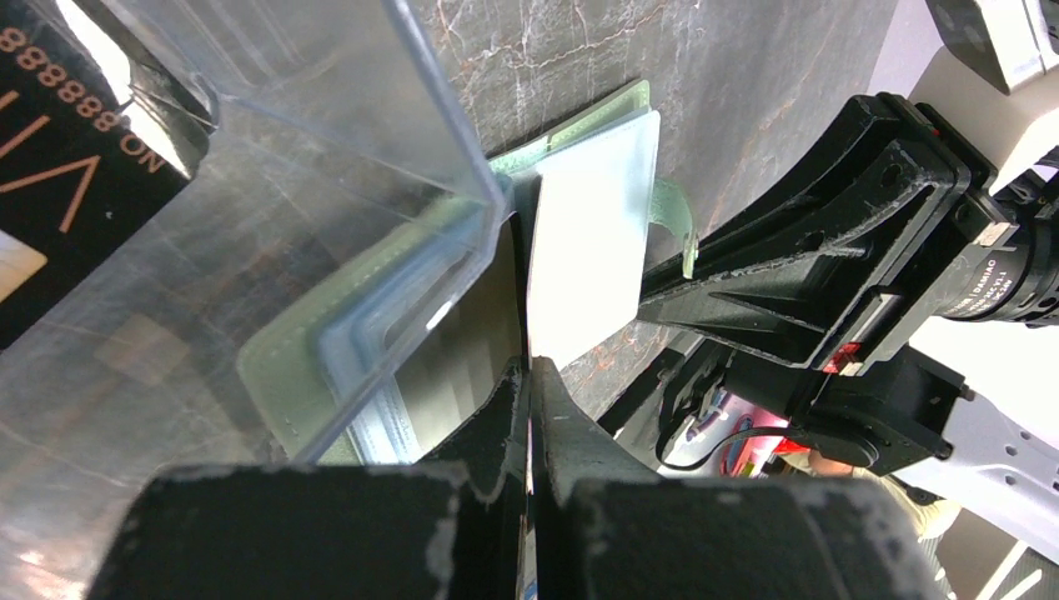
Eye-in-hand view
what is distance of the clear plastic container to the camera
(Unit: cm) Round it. Approx. 12 cm
